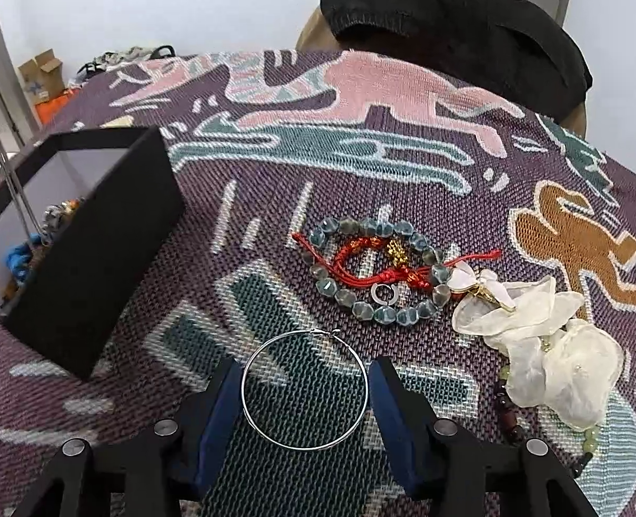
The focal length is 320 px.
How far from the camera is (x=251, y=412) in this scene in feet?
0.374

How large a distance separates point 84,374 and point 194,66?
0.352m

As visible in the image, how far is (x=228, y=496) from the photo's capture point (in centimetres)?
9.3

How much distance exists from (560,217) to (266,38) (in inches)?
62.90

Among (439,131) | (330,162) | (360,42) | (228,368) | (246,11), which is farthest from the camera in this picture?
(246,11)

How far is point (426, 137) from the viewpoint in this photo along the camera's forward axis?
0.243m

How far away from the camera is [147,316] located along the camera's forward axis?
5.44 inches

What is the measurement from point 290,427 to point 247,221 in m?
0.111

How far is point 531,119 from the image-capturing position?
265mm

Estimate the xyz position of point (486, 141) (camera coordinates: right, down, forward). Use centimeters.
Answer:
(15.2, -10.7, 25.1)

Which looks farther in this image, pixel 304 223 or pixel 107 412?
pixel 304 223

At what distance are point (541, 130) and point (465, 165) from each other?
0.478 ft

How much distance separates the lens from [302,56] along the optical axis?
11.84 inches

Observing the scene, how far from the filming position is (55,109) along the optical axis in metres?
1.573

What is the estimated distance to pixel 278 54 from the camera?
305mm

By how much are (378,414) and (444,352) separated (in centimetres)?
5.0

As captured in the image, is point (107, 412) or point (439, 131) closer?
point (107, 412)

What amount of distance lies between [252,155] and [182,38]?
169.3 centimetres

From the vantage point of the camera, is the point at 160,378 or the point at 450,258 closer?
the point at 160,378

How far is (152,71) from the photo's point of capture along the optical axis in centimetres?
32.3

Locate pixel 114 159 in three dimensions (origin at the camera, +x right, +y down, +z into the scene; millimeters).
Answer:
(-115, -59, 154)

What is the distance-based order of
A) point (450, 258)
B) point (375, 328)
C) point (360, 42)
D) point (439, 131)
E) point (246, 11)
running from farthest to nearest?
point (246, 11) > point (360, 42) > point (439, 131) > point (450, 258) > point (375, 328)

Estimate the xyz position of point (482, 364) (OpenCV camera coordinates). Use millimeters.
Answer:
(76, 47, 129)
